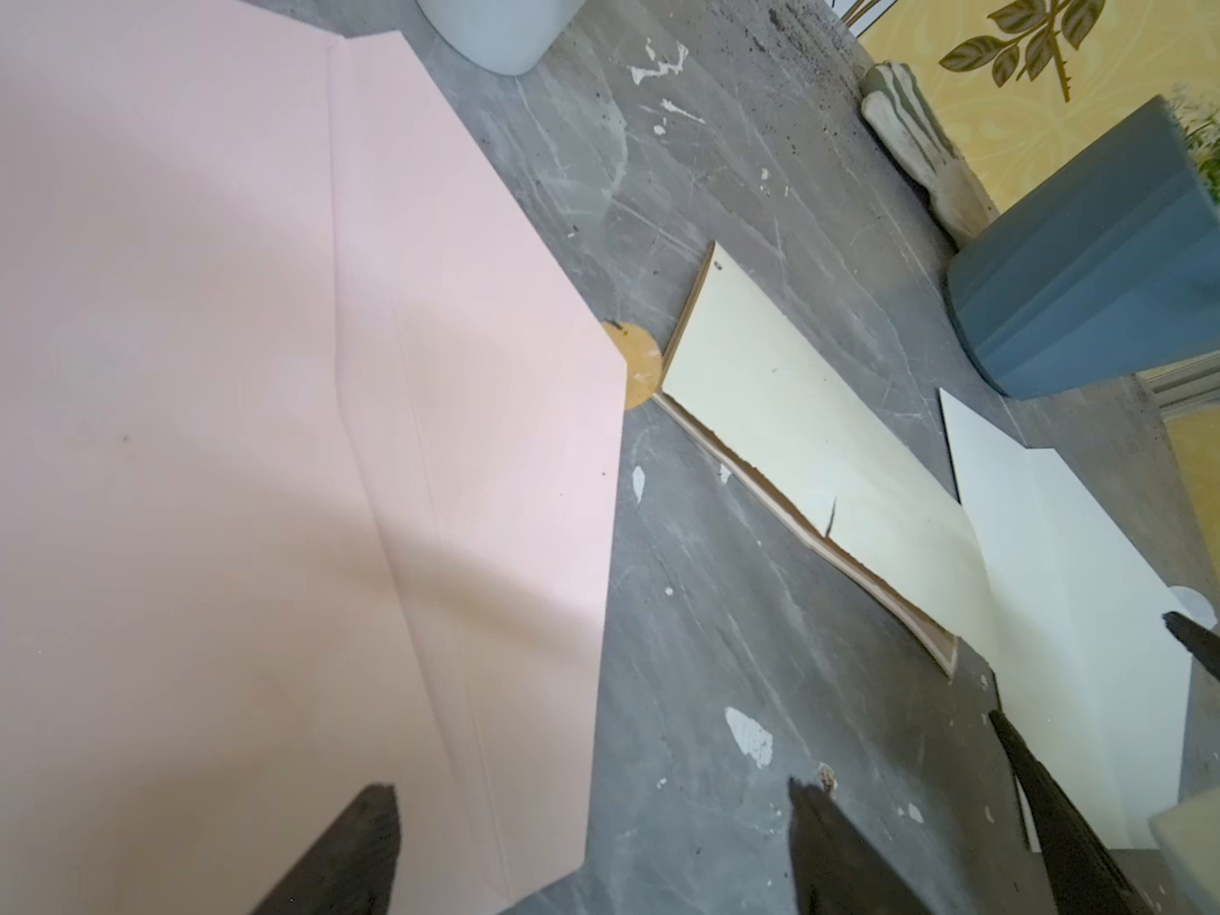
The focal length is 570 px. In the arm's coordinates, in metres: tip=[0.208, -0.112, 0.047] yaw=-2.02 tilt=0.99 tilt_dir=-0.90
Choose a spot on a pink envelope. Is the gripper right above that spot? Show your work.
Pink envelope: pixel (195, 370)
Spot straight below the gripper: (481, 798)
Error right in the picture ~ -0.071 m
Error up in the picture ~ 0.079 m
Picture right, in the arm's axes = (cos(yaw), sin(yaw)) = (cos(-2.02), sin(-2.02)) = (-0.434, -0.901)
Picture up, in the arm's axes = (-sin(yaw), cos(yaw)) = (0.901, -0.434)
Move = error right * picture right + error up * picture up = -0.071 * (-0.434, -0.901) + 0.079 * (0.901, -0.434) = (0.102, 0.030) m
Target = tip + move = (0.208, -0.112) + (0.102, 0.030) = (0.310, -0.082) m
Length of the move = sqrt(0.102**2 + 0.030**2) = 0.106 m
Lined up (within 0.02 m)? 0.106 >= 0.02, so no
